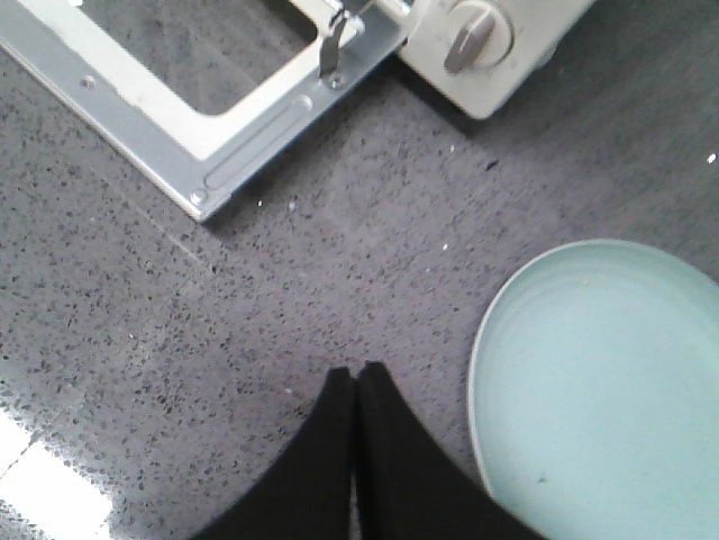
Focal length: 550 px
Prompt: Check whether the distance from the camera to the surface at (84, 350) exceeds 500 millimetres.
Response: no

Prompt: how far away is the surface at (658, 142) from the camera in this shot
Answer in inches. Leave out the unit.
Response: 15.5

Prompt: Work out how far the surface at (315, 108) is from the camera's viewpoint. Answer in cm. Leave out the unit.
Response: 29.0

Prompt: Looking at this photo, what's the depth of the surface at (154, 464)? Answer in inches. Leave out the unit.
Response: 9.5

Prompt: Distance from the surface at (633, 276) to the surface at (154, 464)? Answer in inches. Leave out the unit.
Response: 11.1

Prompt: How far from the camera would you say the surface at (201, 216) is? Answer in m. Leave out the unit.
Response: 0.258

